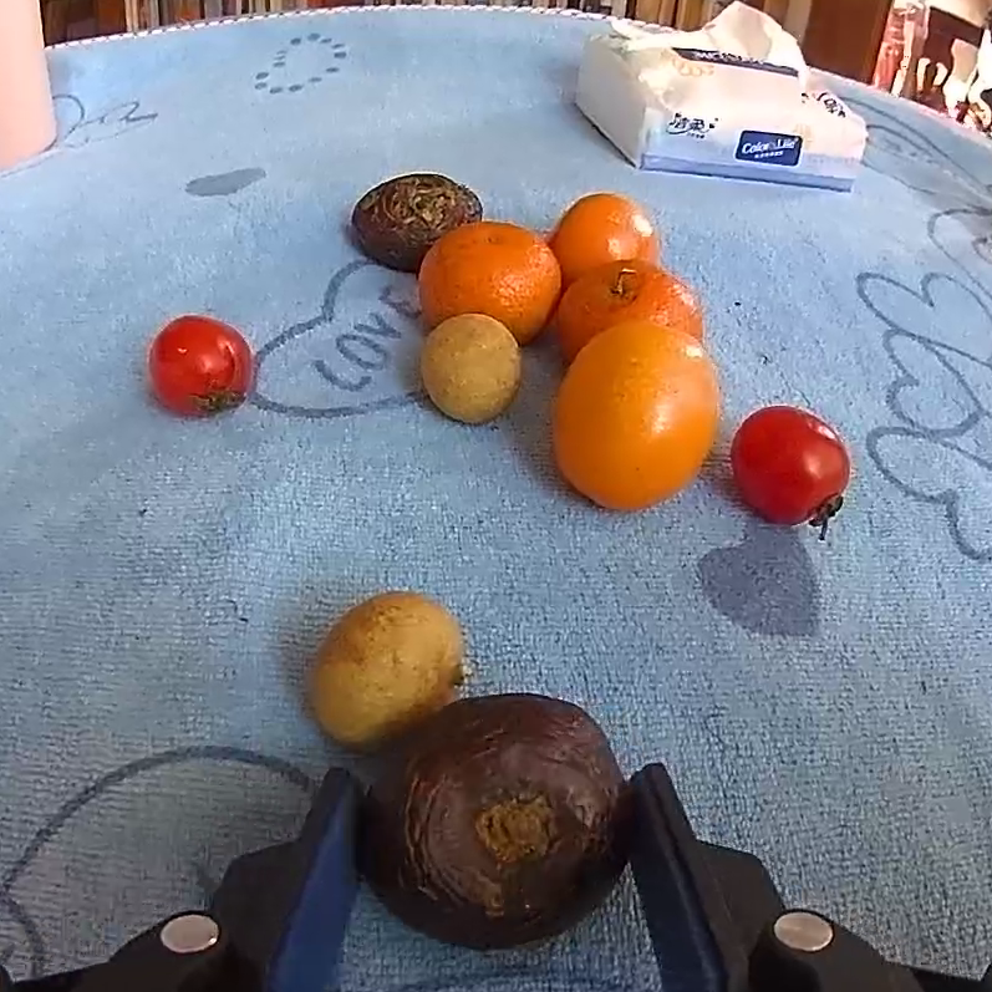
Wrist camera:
How far should the jaws open to grab the dark brown round fruit seen at (492, 845)?
3.5 centimeters
Which is the more faraway one, the dark brown round fruit seen at (492, 845) or the large orange fruit seen at (637, 396)?
the large orange fruit
How wide is the small yellow-brown fruit seen at (472, 362) from the gripper's point of view?
2.4 centimeters
I want to know how far the small yellow-brown fruit seen at (472, 362) is from the camera.
17.8 centimeters
